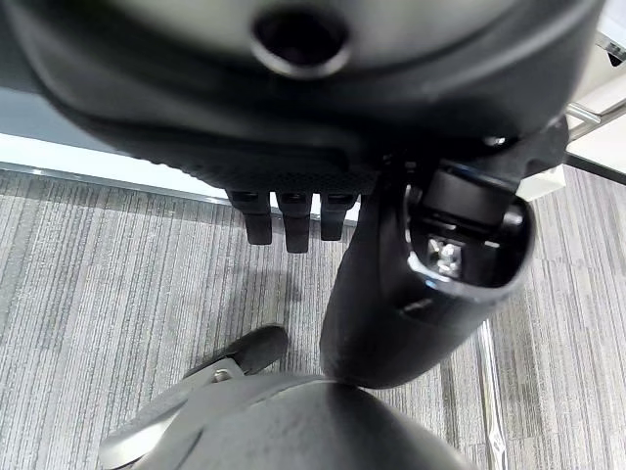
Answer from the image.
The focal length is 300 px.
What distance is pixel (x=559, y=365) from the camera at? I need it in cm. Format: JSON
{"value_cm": 82.4}

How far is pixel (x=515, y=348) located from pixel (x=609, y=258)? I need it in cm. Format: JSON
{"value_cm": 57.3}

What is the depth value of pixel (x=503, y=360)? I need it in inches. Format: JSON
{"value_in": 29.8}

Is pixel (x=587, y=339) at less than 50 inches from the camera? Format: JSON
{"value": true}

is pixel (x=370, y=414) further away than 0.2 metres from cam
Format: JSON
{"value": false}

